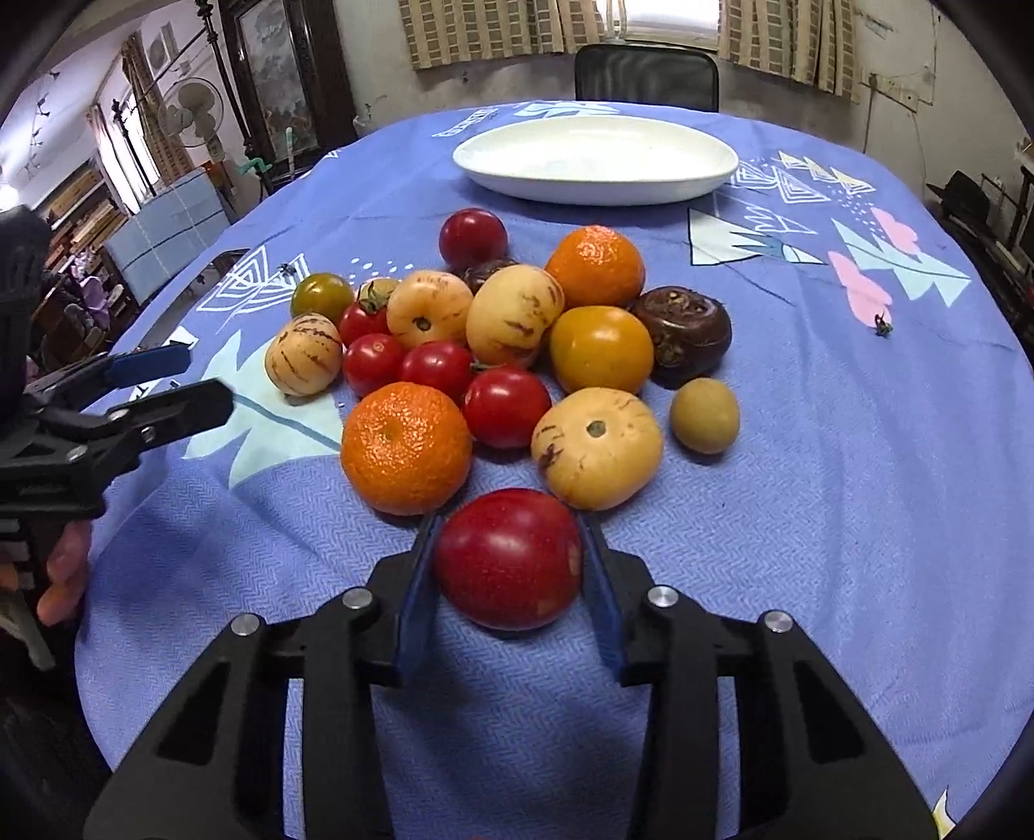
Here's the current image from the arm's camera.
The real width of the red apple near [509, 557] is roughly 0.038 m.
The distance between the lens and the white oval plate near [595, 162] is 0.316 m.
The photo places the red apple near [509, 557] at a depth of 0.090 m.
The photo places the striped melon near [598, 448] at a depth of 0.115 m.
